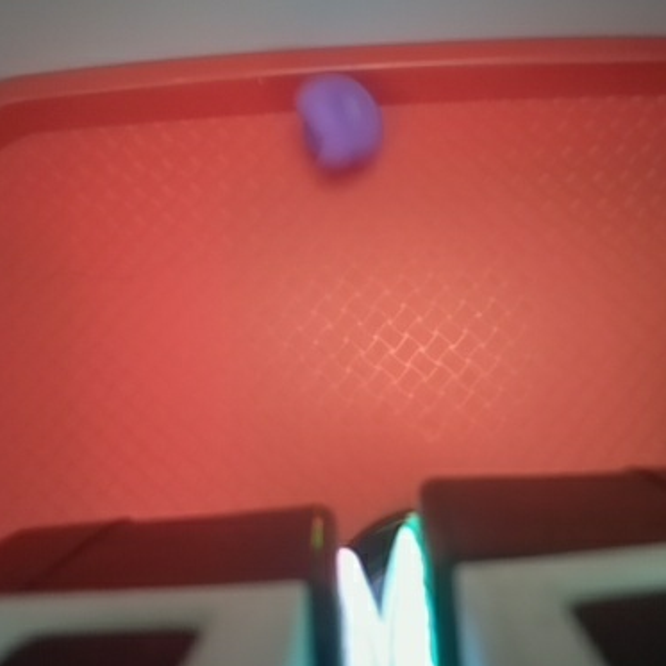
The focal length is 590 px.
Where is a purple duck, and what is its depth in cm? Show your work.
Pixel: (336, 120)
Endpoints: (329, 73), (354, 166)
Apparent size = √((354 − 329)² + (166 − 73)²) = 96 px
Real size ≈ 3.6 cm
Distance = focal length × real size ÷ apparent size = 590 × 3.6 ÷ 96 = 22.1 cm
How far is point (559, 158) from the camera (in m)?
0.24
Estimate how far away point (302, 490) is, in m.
0.23
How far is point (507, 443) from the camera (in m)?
0.23
